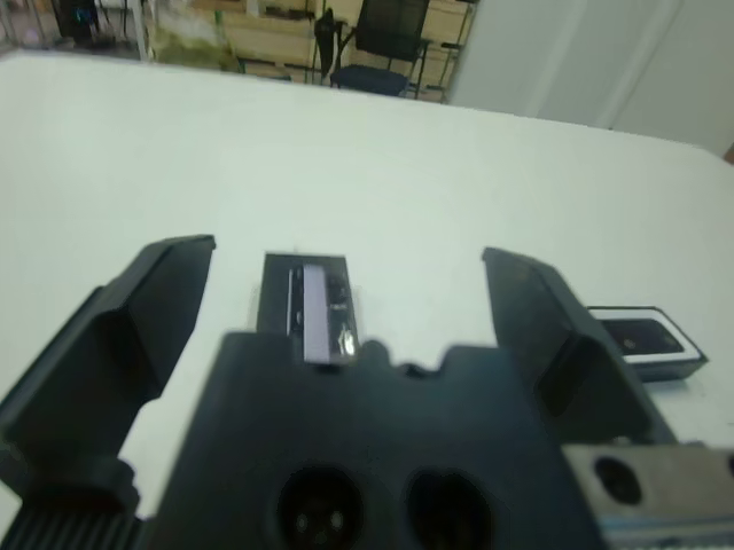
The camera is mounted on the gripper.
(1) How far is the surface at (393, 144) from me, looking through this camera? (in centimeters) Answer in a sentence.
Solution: From the viewpoint of this photo, the surface at (393, 144) is 45.7 centimeters away.
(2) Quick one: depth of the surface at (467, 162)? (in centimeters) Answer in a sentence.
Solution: The range from the camera to the surface at (467, 162) is 44.8 centimeters.
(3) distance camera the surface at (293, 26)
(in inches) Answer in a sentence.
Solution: Measured from the camera, the surface at (293, 26) is 86.0 inches away.
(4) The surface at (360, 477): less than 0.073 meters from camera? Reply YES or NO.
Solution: YES
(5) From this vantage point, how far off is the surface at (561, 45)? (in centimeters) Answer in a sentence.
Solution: The surface at (561, 45) is at a depth of 214.3 centimeters.
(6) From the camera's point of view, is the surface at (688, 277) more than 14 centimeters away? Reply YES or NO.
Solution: YES
